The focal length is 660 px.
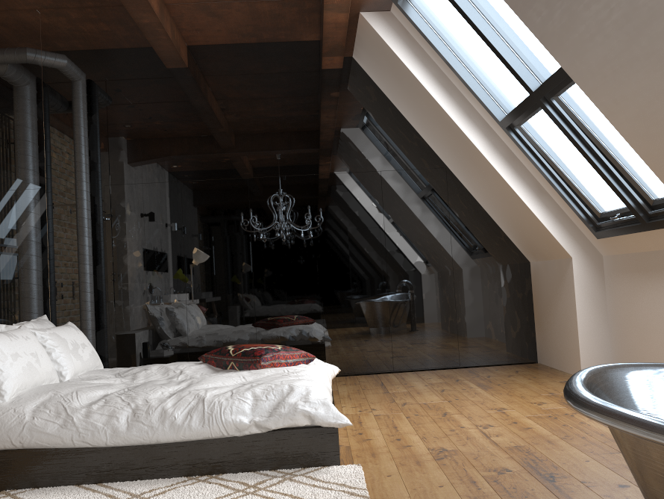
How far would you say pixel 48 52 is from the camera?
19.2 ft

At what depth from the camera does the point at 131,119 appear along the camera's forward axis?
6583mm

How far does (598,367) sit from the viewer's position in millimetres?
2000

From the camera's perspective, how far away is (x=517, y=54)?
4.45 m

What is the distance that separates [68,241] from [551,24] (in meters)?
4.97

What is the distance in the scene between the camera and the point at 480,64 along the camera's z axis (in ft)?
16.5

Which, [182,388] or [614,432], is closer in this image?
[614,432]

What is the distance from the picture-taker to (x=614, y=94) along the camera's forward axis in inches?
131

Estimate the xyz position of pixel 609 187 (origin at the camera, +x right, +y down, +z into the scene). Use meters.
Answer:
(2.02, -0.45, 4.76)

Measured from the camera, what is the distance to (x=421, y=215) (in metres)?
6.60

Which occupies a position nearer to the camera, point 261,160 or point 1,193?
point 1,193

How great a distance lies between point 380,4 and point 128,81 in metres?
2.71

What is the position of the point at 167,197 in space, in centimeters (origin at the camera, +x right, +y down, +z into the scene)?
(-162, -51, 655)

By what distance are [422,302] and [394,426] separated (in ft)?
8.45

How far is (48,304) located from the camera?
5.55 meters

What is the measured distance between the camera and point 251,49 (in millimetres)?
6650

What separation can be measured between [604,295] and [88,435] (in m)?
4.17

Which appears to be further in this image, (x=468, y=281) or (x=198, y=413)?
(x=468, y=281)

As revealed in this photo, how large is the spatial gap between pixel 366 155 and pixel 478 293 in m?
1.78

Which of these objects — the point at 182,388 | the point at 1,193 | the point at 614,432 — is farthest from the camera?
the point at 1,193

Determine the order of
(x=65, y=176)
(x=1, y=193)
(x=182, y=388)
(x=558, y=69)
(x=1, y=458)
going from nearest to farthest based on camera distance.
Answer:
(x=1, y=458) → (x=182, y=388) → (x=558, y=69) → (x=1, y=193) → (x=65, y=176)

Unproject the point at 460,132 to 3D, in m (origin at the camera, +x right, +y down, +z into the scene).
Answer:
(1.10, -1.00, 5.61)

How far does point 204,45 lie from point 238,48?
1.12 feet
